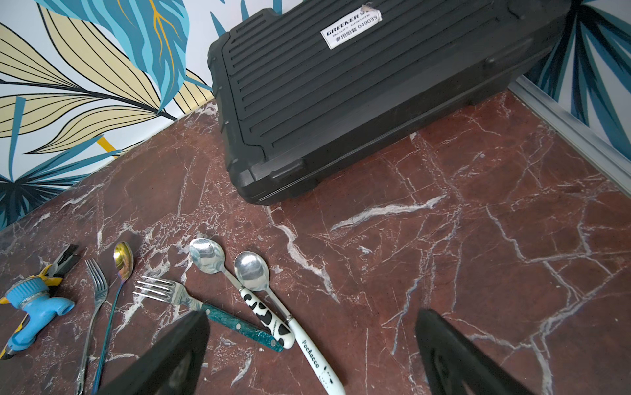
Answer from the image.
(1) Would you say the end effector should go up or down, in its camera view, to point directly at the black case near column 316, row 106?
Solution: Up
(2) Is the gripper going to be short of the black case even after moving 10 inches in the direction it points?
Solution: No
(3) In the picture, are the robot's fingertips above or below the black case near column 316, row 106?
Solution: Below
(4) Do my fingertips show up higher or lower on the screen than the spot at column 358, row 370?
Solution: Higher
